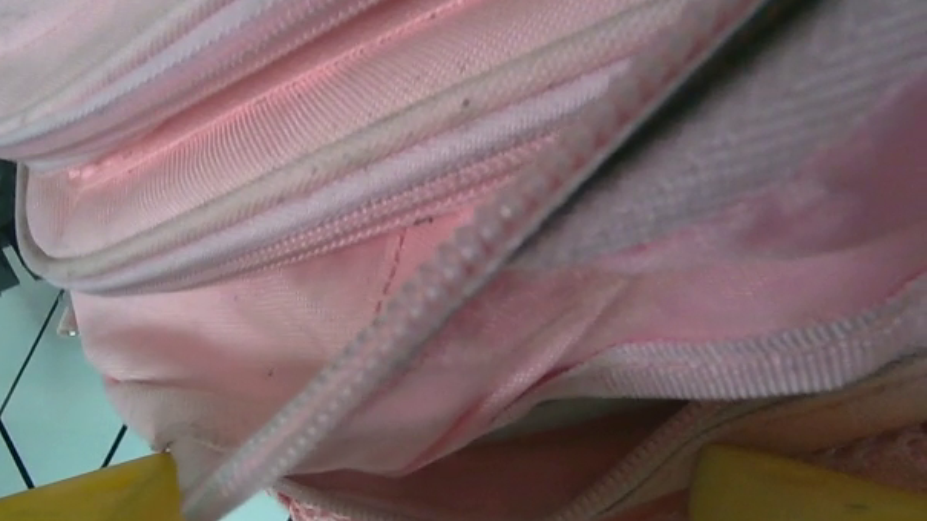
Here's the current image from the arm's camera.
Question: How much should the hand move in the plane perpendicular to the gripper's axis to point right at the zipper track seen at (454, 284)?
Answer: 0 millimeters to the right, 33 millimeters up

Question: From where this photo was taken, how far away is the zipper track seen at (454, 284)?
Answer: 81 millimeters

